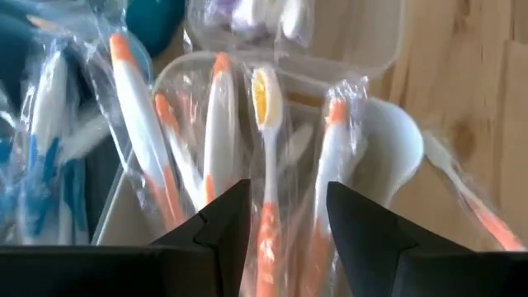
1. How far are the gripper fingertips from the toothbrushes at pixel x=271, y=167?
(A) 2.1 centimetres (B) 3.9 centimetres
(A)
